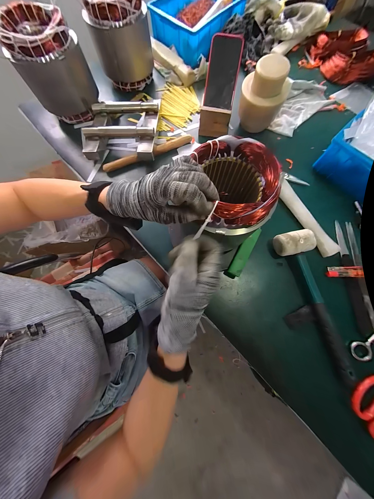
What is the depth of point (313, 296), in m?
0.290
